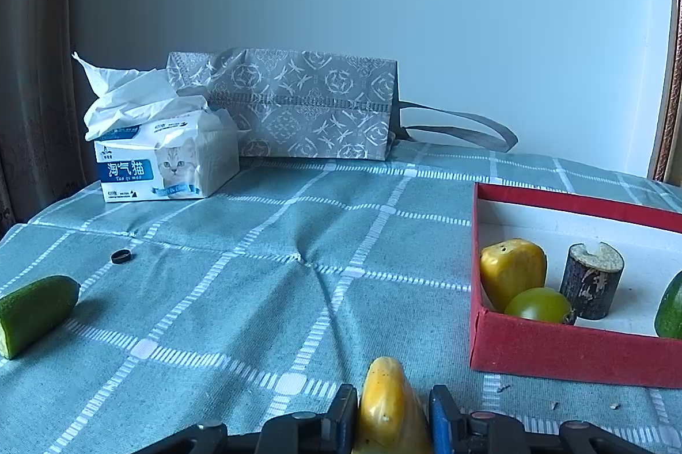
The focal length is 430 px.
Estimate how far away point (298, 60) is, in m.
0.424
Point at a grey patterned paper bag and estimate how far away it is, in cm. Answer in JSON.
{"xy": [299, 110], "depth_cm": 45.4}
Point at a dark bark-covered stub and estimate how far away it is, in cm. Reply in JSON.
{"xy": [592, 281], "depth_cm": 22.3}
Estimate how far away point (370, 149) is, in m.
0.451
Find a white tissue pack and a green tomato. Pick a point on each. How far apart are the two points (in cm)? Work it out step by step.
White tissue pack: pixel (167, 159), depth ≈ 34.8 cm
Green tomato: pixel (538, 304), depth ≈ 19.2 cm
Difference in the image plane ≈ 30.5 cm
Depth difference = 34.8 - 19.2 = 15.6 cm
Total distance = √(difference in the image plane² + depth difference²) = √(30.5² + 15.6²) = 34.3 cm
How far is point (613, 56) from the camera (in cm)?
58.8
